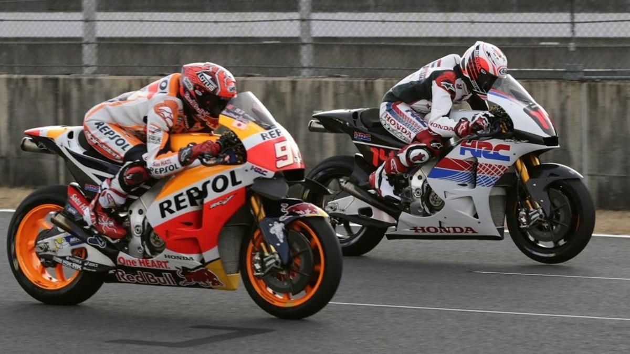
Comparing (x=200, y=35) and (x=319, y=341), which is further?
(x=200, y=35)

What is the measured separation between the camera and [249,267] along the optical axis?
47.0ft

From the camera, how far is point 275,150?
13930 millimetres

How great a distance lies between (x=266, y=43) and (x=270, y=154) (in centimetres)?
1333

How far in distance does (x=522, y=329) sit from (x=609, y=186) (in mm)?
10660

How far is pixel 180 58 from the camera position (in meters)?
28.5

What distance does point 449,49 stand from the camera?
26344mm

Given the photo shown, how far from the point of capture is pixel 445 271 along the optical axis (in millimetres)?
18281

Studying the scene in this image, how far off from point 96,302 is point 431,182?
3922 millimetres

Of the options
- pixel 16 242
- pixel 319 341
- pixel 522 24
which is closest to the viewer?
pixel 319 341

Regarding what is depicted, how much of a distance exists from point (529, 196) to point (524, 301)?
2731 millimetres

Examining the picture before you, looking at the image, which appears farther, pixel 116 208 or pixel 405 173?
pixel 405 173

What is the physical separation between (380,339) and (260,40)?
14086mm

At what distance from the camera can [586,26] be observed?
2486 centimetres

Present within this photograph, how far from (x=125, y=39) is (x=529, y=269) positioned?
438 inches

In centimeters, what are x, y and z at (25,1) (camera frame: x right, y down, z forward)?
(-357, -217, 2939)

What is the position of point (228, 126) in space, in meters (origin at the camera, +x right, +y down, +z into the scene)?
(-0.51, -0.30, 14.06)

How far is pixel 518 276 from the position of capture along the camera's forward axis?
698 inches

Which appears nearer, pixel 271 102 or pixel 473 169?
pixel 473 169

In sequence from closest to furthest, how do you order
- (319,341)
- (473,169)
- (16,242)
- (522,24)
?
(319,341)
(16,242)
(473,169)
(522,24)

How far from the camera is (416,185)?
19031 millimetres

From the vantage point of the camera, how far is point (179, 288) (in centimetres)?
1683

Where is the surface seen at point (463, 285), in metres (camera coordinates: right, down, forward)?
(1.06, 0.78, 17.03)
